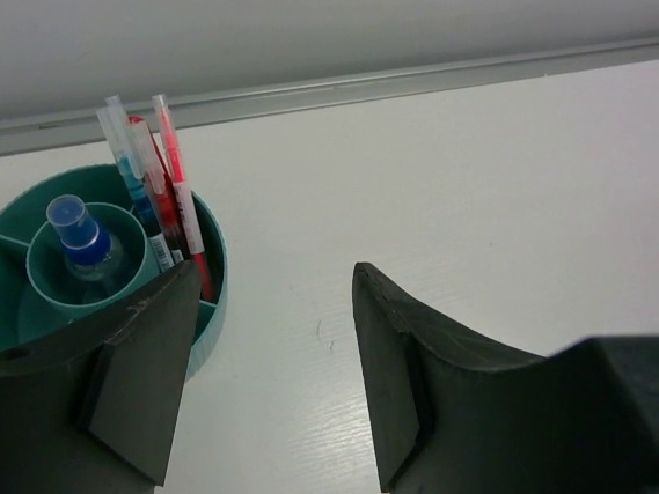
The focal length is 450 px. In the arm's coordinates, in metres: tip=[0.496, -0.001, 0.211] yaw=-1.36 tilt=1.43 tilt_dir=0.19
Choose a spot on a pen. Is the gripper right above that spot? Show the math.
Pen: pixel (184, 196)
Spot straight below the gripper: (255, 392)
Error right in the image ≈ -0.050 m
Error up in the image ≈ 0.096 m
Image right, in the arm's axes = (cos(yaw), sin(yaw)) = (cos(-1.36), sin(-1.36)) = (0.209, -0.978)
Image up, in the arm's axes = (-sin(yaw), cos(yaw)) = (0.978, 0.209)
Move = error right · image right + error up · image up = -0.050 · (0.209, -0.978) + 0.096 · (0.978, 0.209) = (0.083, 0.069) m
Target = tip + move = (0.496, -0.001) + (0.083, 0.069) = (0.579, 0.068) m
Distance to move = √(0.083² + 0.069²) = 0.108 m
Lined up (within 0.02 m)? 0.108 ≥ 0.02, so no
